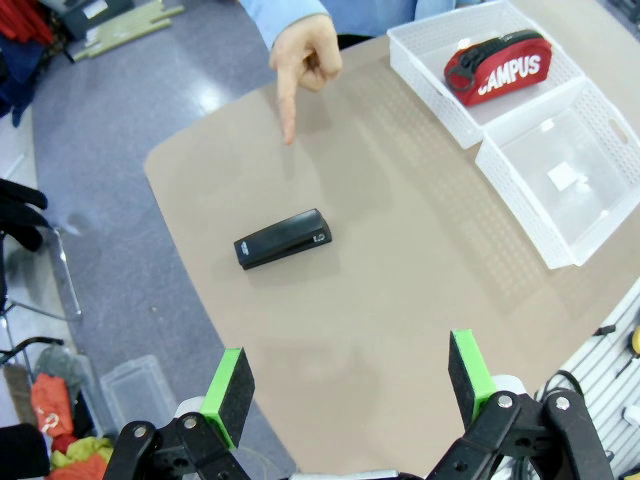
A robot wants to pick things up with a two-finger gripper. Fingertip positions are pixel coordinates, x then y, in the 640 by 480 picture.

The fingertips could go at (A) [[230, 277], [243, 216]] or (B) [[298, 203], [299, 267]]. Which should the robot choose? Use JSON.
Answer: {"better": "B", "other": "slips"}

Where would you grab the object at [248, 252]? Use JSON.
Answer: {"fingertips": [[280, 216], [297, 262]]}

